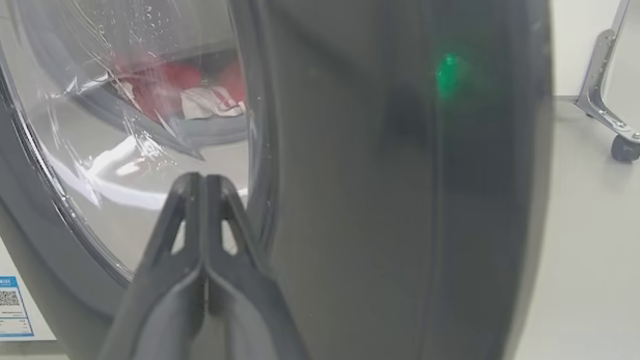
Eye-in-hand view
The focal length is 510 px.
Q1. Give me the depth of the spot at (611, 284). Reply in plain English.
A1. 85.6 centimeters.

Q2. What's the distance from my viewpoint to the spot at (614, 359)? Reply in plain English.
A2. The depth is 73.5 centimeters.

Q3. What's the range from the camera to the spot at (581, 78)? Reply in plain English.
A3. The spot at (581, 78) sits about 124.1 centimeters away.

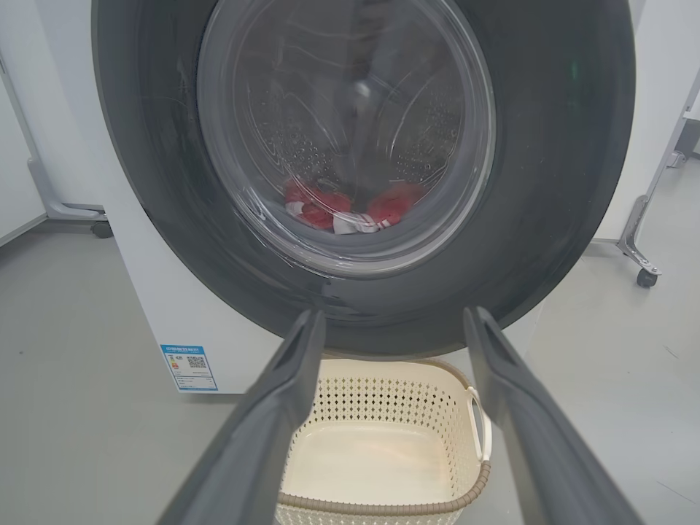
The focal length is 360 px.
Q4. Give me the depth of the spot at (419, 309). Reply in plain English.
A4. 37.7 centimeters.

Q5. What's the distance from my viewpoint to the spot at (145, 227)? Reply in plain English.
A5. The depth is 46.7 centimeters.

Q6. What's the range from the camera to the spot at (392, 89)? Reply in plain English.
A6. The spot at (392, 89) sits about 41.5 centimeters away.

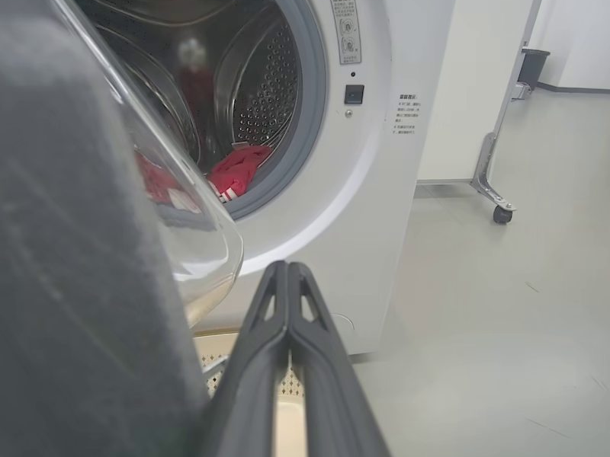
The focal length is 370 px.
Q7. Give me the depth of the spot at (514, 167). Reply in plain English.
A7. 152.5 centimeters.

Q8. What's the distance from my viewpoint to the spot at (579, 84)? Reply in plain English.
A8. The depth is 278.5 centimeters.

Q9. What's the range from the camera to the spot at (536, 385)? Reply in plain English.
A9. The spot at (536, 385) sits about 65.0 centimeters away.

